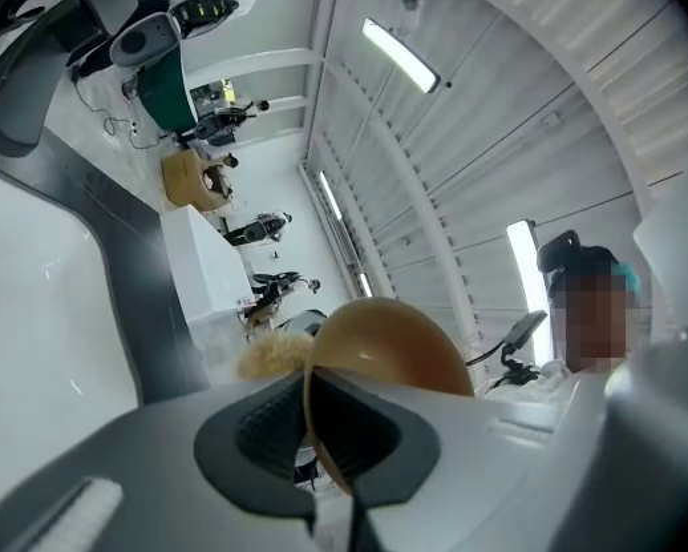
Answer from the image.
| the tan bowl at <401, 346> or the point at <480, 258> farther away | the point at <480, 258> |
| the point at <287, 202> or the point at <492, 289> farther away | the point at <287, 202> |
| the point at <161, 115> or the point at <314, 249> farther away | the point at <314, 249> |
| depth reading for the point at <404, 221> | 285 cm |
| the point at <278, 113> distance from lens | 323 cm |
